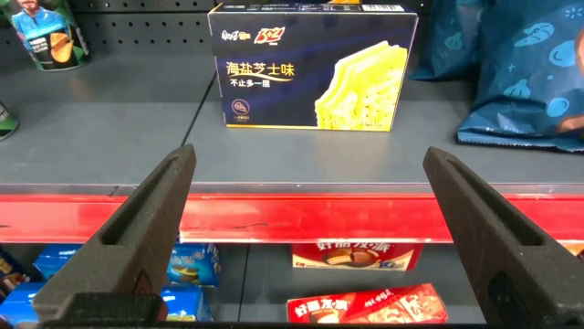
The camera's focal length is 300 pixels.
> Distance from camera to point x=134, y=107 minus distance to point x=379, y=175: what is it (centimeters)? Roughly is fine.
Point x=134, y=107 is 8 centimetres farther back.
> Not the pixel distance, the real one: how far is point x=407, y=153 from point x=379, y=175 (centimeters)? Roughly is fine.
Around 5 centimetres, point to point.
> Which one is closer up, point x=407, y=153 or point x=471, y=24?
That would be point x=407, y=153.
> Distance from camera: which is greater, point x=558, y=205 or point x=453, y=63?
Point x=453, y=63, it's more distant.
